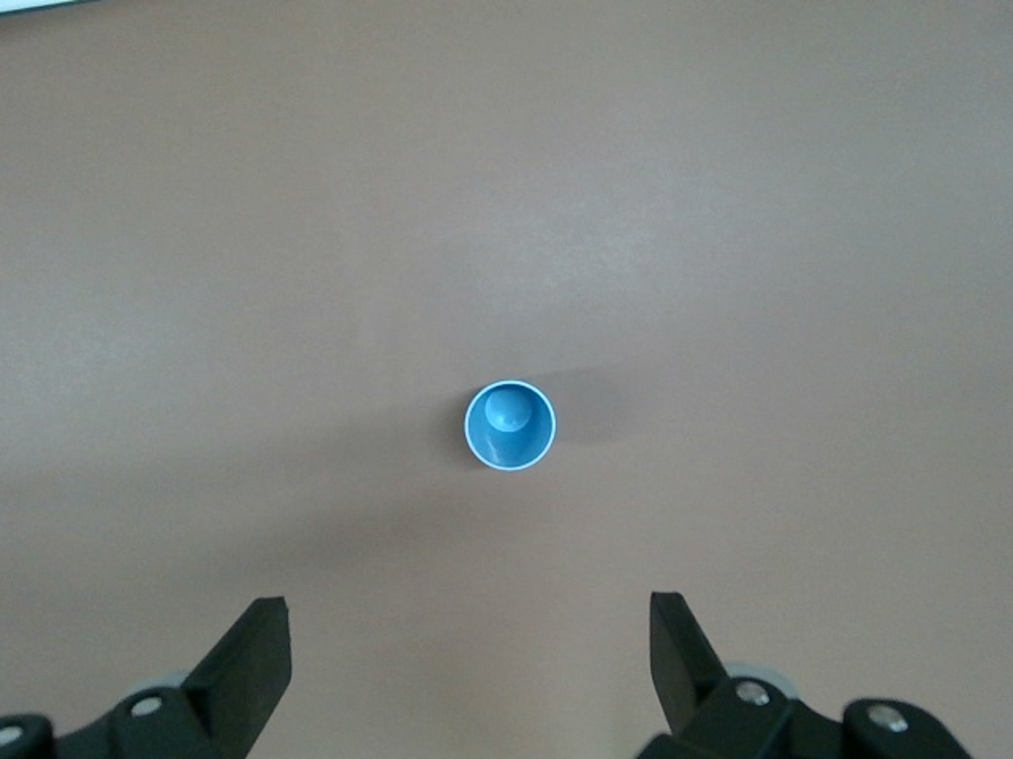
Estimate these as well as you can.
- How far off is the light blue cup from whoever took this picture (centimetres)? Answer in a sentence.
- The light blue cup sits 62.6 cm from the camera.
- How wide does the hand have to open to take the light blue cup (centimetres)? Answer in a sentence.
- The true width of the light blue cup is 8.9 cm.
